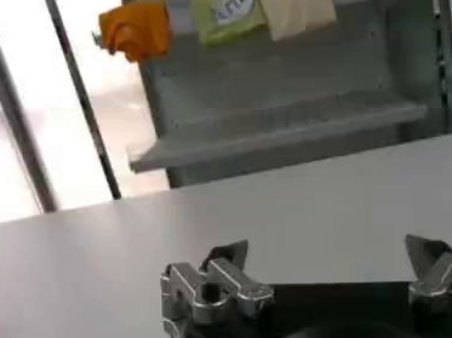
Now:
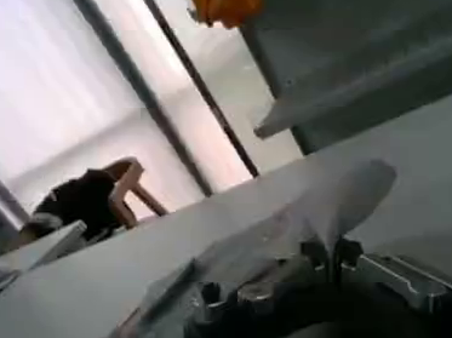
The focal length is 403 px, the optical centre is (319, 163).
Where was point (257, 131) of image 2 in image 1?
[132, 164]
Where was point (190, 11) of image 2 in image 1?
[94, 35]
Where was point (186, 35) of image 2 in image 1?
[77, 55]
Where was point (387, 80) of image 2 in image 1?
[266, 145]
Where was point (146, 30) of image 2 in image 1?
[32, 37]
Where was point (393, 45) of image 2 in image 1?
[277, 117]
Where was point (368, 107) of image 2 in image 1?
[245, 167]
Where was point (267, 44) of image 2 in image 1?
[162, 86]
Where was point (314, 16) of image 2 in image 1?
[214, 74]
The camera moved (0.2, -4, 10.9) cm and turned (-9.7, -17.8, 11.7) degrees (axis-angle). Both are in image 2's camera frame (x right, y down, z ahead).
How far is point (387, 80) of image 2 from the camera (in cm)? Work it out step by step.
Same point in image 1: (266, 145)
Lens distortion: small
With the camera's turn undone = (266, 145) rotated by (9.7, 17.8, -11.7) degrees = (382, 74)
Disparity in y = 74 - 80 = -6 px, too small to triangulate
Depth by eye: about 105.2 cm
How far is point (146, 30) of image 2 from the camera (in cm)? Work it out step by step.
Same point in image 1: (32, 37)
Lens distortion: too large to triangulate
Depth by eye: about 174.5 cm
